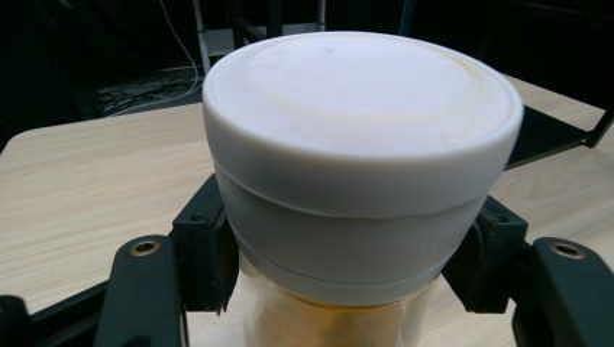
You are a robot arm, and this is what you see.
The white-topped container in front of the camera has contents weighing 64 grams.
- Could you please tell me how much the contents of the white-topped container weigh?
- The contents weigh 64 grams.
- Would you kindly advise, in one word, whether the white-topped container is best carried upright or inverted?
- Upright
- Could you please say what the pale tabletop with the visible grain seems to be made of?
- Light wood or wood laminate
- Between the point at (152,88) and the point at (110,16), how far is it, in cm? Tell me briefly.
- Approximately 45.2 cm.
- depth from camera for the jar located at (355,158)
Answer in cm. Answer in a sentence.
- I'd say 4.8 cm.
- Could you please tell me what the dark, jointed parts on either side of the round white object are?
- Gripper fingers
